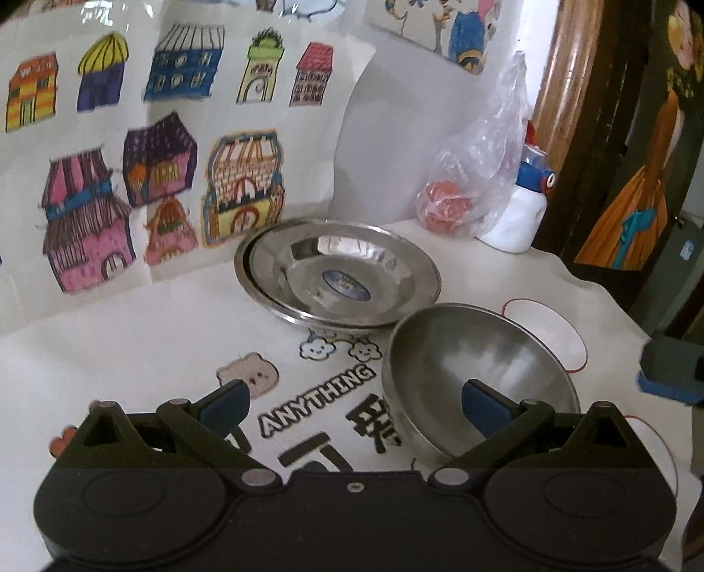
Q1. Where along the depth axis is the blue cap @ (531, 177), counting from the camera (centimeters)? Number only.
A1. 37.5

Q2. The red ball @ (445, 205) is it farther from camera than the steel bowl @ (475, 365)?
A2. Yes

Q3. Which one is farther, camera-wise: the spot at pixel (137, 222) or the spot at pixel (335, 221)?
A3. spot at pixel (335, 221)

